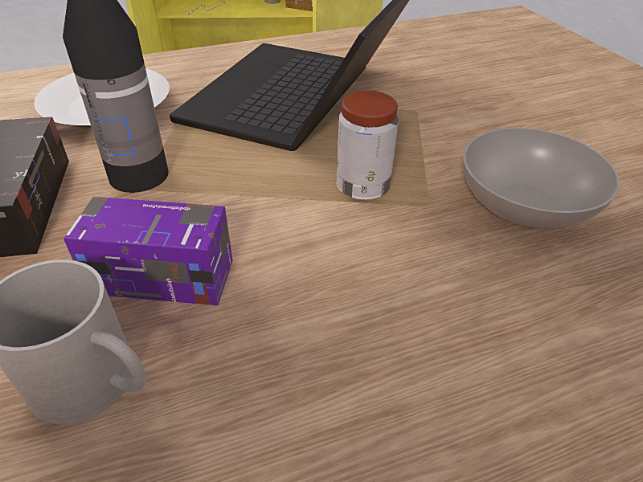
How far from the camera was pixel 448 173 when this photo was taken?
0.69 metres

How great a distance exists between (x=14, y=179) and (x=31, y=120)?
130 millimetres

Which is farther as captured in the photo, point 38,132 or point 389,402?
point 38,132

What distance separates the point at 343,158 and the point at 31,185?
0.35m

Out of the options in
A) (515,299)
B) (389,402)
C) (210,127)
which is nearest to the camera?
(389,402)

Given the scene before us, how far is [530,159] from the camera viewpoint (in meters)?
0.68

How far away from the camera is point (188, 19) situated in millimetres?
2299

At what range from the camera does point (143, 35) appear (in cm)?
176.5

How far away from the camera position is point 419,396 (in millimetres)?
444

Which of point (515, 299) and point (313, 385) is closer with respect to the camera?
point (313, 385)

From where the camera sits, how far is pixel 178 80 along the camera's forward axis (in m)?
0.89

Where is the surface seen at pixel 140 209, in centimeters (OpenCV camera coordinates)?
(-17.8, -3.1, 50.6)

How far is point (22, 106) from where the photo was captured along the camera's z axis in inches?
32.09

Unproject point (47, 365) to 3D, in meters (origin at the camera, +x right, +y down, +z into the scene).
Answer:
(-0.196, 0.089, 0.369)

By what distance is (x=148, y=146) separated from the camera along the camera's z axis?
62.4 centimetres

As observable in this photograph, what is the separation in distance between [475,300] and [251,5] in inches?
79.04

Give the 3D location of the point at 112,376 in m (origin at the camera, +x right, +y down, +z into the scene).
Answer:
(-0.171, 0.110, 0.420)

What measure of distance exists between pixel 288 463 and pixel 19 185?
1.323 ft

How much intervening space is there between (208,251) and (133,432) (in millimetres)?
161

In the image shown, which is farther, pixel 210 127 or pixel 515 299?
pixel 210 127

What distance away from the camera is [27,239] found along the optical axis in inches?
21.78

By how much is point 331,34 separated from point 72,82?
503mm

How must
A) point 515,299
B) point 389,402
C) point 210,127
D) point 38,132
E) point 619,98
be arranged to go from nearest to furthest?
point 389,402 → point 515,299 → point 38,132 → point 210,127 → point 619,98
